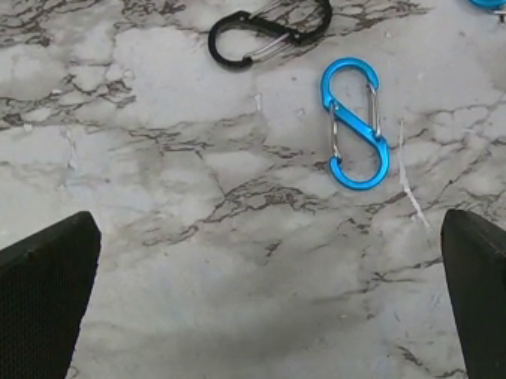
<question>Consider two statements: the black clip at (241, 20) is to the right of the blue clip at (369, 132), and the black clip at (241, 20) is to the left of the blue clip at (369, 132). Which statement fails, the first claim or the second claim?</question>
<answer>the first claim</answer>
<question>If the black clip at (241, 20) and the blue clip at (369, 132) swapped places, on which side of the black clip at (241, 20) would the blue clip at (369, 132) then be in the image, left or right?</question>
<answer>left</answer>
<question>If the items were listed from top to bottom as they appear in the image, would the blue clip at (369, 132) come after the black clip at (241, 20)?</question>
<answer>yes</answer>
